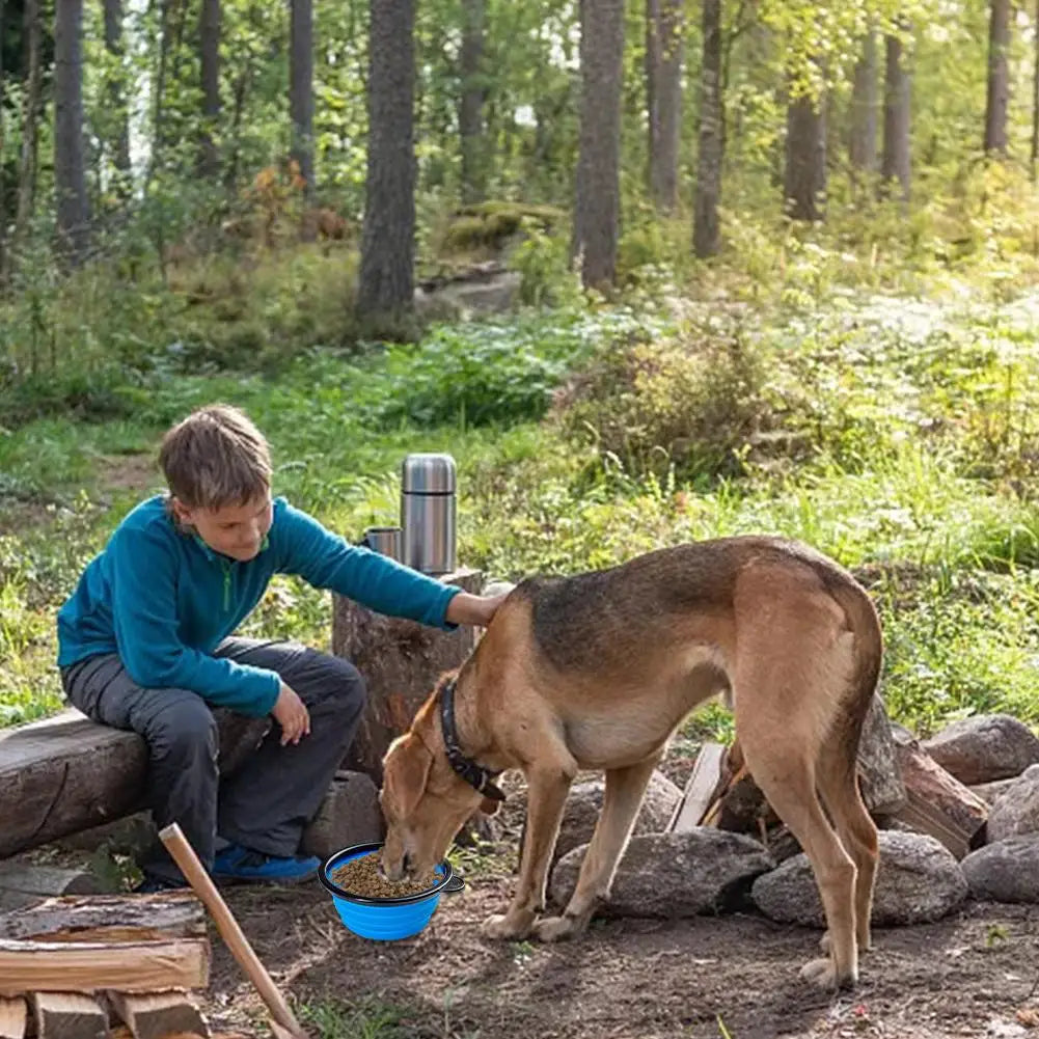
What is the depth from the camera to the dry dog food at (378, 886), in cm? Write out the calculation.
Edge pixels: (329, 878), (445, 878)
True size across the view ≈ 36.1 cm
Size in the image = 445 − 329 = 116 px
Focal length ≈ 1570 px
Depth = focal length × true size / size in the image = 1570 × 36.1 / 116 = 488.6 cm
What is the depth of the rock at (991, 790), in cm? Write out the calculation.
Edge pixels: (972, 787), (1017, 777)
True size across the view ≈ 17.1 cm
Size in the image = √((1017 − 972)² + (787 − 777)²) = 46 px
Depth = focal length × true size / size in the image = 1570 × 17.1 / 46 = 583.6 cm
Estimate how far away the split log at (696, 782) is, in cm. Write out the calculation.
Edge pixels: (718, 743), (684, 831)
True size across the view ≈ 33.6 cm
Size in the image = √((718 − 684)² + (831 − 743)²) = 94 px
Depth = focal length × true size / size in the image = 1570 × 33.6 / 94 = 561.2 cm
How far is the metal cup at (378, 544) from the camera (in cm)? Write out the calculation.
Edge pixels: (360, 542), (401, 542)
True size across the view ≈ 15.0 cm
Size in the image = 401 − 360 = 41 px
Depth = focal length × true size / size in the image = 1570 × 15.0 / 41 = 574.4 cm
